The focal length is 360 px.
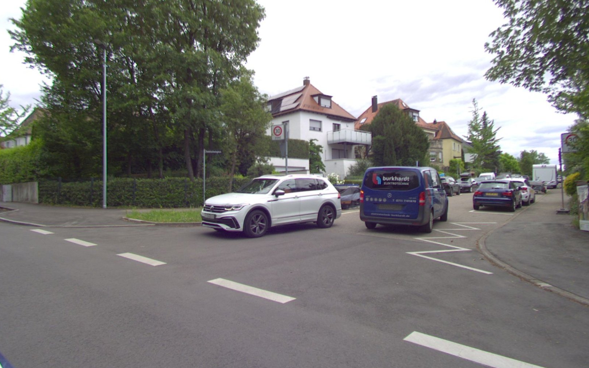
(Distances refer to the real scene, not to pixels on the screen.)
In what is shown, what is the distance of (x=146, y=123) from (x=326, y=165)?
2368 cm

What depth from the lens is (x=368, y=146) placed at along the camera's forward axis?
1676 inches

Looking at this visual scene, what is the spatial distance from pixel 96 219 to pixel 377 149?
109 feet

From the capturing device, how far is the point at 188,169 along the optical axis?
942 inches

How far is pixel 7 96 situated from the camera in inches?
1716

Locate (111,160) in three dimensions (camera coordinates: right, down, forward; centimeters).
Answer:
(-1125, -139, 2200)

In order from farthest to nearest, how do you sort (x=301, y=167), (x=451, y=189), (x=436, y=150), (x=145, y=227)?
1. (x=436, y=150)
2. (x=301, y=167)
3. (x=451, y=189)
4. (x=145, y=227)

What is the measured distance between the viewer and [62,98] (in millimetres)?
21371

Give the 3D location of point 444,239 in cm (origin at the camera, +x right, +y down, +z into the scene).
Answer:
(380, 136, 939)

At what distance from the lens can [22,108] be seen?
1715 inches

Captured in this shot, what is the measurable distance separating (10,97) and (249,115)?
45.3m

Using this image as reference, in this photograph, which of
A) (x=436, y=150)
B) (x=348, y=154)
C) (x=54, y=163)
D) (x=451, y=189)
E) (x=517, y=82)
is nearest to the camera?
(x=517, y=82)

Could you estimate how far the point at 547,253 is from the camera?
7.25 meters

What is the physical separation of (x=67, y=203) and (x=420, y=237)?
18.3 m

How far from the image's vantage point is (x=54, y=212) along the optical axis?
54.8 ft

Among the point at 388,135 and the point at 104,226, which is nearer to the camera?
the point at 104,226

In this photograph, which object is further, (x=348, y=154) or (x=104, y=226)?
(x=348, y=154)

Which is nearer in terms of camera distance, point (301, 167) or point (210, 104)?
point (210, 104)

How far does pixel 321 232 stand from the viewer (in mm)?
10694

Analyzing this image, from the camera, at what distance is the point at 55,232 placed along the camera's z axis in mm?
10685

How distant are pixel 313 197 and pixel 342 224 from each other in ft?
7.77

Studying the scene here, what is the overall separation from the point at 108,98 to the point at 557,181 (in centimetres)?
4450

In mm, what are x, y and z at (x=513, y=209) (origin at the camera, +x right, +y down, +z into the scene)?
(10728, 1214, 18247)
